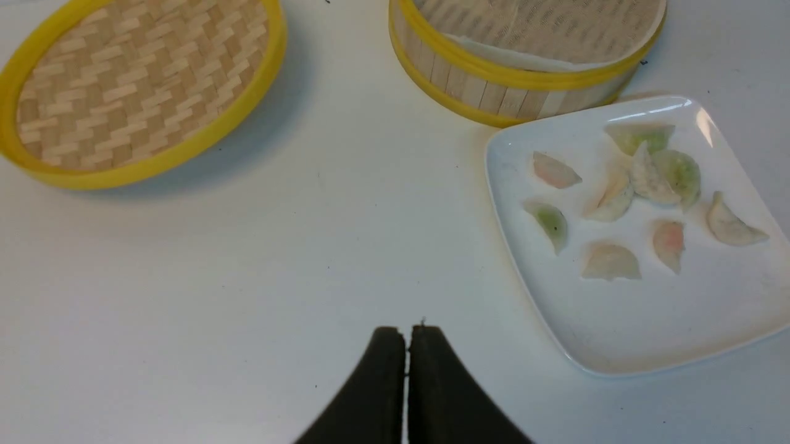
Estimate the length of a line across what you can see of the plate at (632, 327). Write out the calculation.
Actual size ≈ 24.1 cm
Edges: (606, 106), (683, 363)
Apparent size = sqrt((683 - 606)^2 + (363 - 106)^2) = 268 px
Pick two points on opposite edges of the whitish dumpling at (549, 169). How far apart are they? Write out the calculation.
Actual size ≈ 4.3 cm
Edges: (533, 162), (576, 183)
Apparent size = sqrt((576 - 533)^2 + (183 - 162)^2) = 48 px
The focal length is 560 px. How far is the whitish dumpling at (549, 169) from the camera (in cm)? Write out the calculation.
Distance = focal length * actual size / apparent size = 560 * 4.3 / 48 = 50.2 cm
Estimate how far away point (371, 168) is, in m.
0.51
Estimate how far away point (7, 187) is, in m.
0.47
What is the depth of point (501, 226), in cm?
47.2
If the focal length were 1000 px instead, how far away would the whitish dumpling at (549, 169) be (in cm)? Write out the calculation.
Distance = focal length * actual size / apparent size = 1000 * 4.3 / 48 = 89.6 cm
